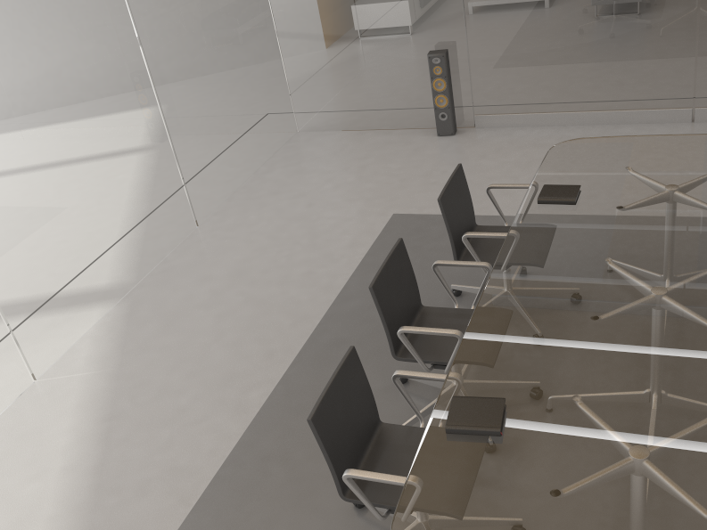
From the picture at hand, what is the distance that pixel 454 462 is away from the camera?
2488 mm

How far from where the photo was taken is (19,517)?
12.0 feet

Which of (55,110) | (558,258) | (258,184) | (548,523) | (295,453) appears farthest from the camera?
(258,184)

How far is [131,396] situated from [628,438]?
9.21ft

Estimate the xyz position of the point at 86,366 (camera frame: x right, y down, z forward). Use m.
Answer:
(-1.58, 0.60, 4.67)

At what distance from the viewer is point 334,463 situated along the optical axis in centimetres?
277

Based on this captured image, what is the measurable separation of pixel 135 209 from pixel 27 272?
1.03 m

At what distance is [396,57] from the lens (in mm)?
6758

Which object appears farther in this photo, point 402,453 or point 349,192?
point 349,192

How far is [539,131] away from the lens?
6.51 m

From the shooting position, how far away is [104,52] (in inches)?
199

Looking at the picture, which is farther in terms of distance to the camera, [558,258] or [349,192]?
[349,192]

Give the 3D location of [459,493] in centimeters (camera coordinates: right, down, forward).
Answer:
(32, 69, 238)

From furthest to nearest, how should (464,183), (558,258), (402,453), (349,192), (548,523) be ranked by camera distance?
(349,192), (464,183), (558,258), (402,453), (548,523)

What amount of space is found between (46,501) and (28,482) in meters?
0.21

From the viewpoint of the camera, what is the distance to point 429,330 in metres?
3.26

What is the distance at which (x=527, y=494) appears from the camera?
233 cm

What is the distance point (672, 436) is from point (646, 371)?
0.33 m

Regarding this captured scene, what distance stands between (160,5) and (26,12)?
1.26 meters

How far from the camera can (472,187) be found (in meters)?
5.83

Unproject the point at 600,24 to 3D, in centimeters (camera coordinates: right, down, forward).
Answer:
(186, -181, 601)

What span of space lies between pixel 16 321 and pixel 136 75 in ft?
6.17

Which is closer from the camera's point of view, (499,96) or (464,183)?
(464,183)
